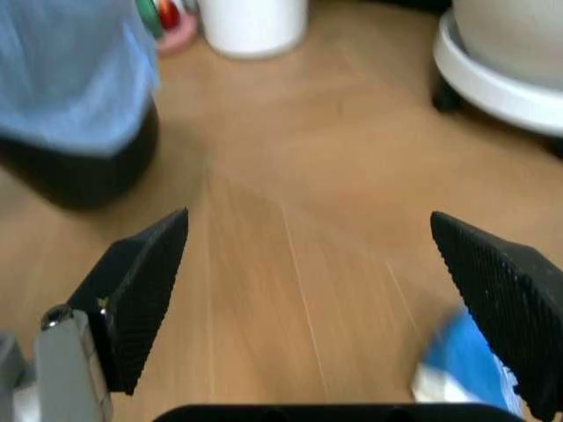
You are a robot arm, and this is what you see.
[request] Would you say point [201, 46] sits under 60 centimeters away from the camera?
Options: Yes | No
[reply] No
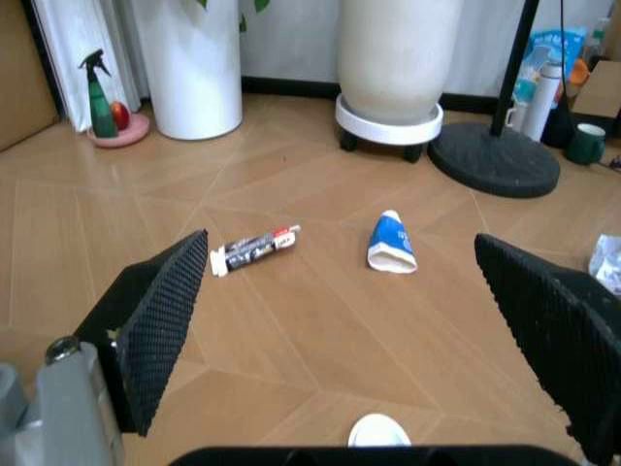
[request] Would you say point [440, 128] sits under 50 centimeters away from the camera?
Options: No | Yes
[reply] No
